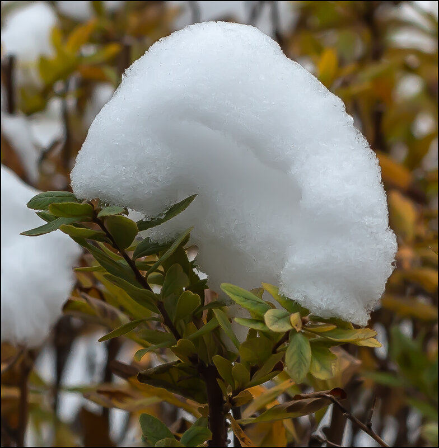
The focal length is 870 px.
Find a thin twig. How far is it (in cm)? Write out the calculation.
Pixel: (140, 279)
Edges: (96, 216), (181, 338)
Size in the image = √((181 - 96)² + (338 - 216)²) = 149 px
Actual size ≈ 4.8 cm
Depth = focal length · actual size / size in the image = 870 · 4.8 / 149 = 28.0 cm
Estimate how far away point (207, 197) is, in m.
0.28
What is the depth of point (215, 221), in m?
0.28
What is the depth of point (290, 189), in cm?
27.7
